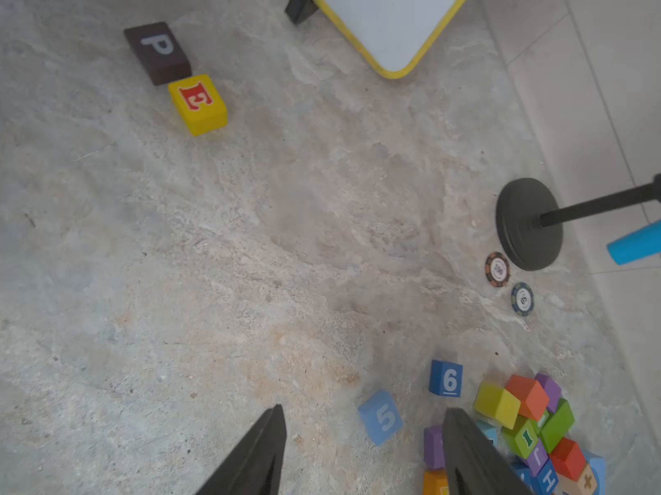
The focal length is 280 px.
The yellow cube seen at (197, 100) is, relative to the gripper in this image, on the left.
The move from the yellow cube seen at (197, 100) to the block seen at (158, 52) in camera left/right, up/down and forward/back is 3 cm to the left, 3 cm up and 0 cm back.
